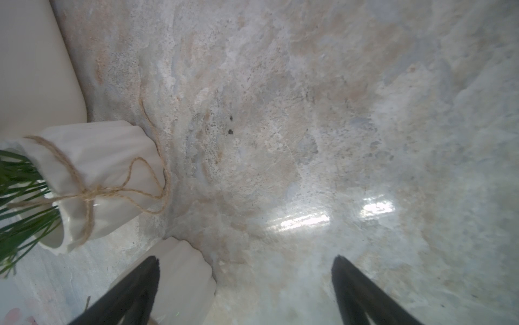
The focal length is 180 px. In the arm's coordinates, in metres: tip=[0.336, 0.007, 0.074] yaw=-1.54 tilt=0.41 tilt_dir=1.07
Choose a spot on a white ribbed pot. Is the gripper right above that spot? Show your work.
White ribbed pot: pixel (101, 147)
Going straight down, the gripper lands at: (279, 203)
Error right in the image ≈ -0.139 m
Error up in the image ≈ 0.046 m
Image right, in the arm's axes = (cos(yaw), sin(yaw)) = (cos(-1.54), sin(-1.54)) = (0.031, -1.000)
Image up, in the arm's axes = (-sin(yaw), cos(yaw)) = (1.000, 0.031)
Move = error right · image right + error up · image up = -0.139 · (0.031, -1.000) + 0.046 · (1.000, 0.031) = (0.042, 0.140) m
Goal = tip + move = (0.336, 0.007) + (0.042, 0.140) = (0.378, 0.147) m
Length of the move = √(0.042² + 0.140²) = 0.146 m
Lined up (within 0.02 m)? 0.146 ≥ 0.02, so no
